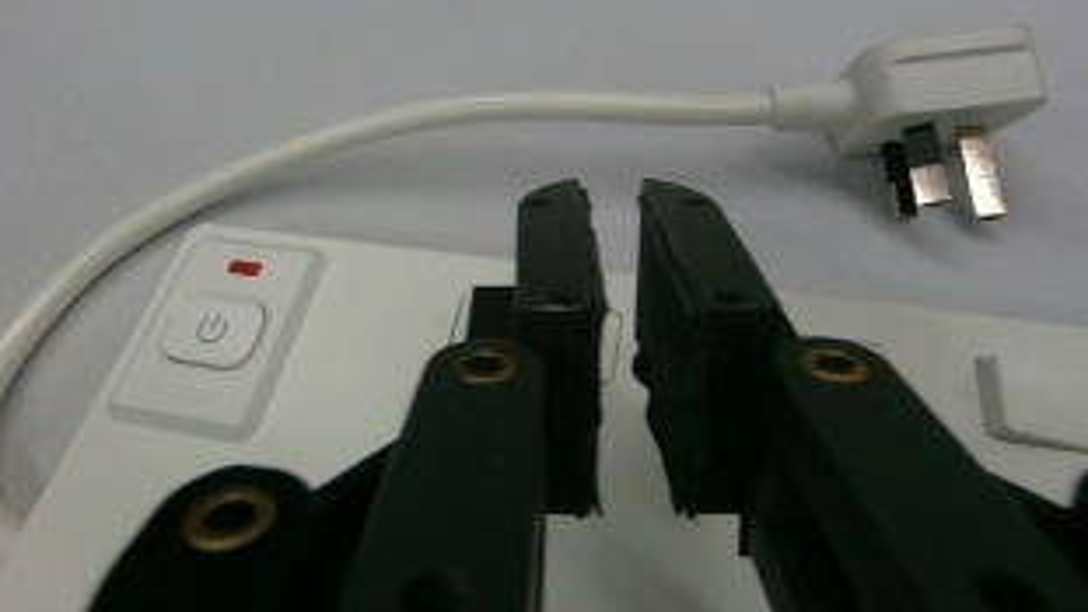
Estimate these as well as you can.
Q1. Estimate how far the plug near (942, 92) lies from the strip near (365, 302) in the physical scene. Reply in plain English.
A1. They're about 0.121 m apart.

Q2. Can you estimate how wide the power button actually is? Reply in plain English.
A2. The power button: about 0.013 m.

